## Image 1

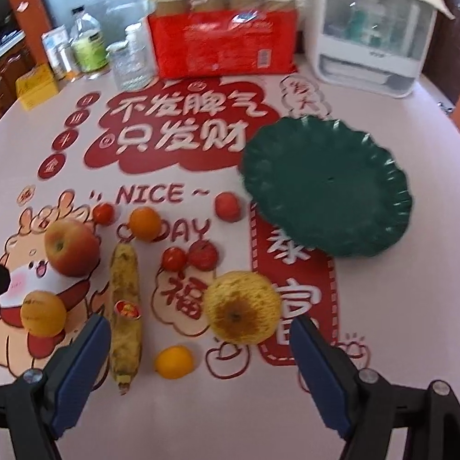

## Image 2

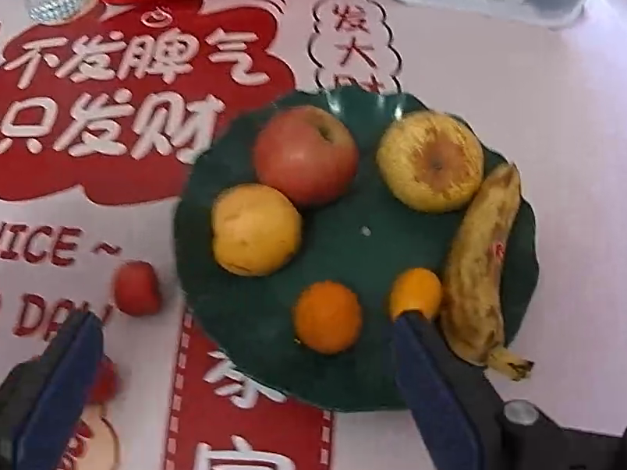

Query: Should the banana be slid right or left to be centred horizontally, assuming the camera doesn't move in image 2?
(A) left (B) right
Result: (A)
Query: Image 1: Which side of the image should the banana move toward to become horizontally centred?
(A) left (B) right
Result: (B)
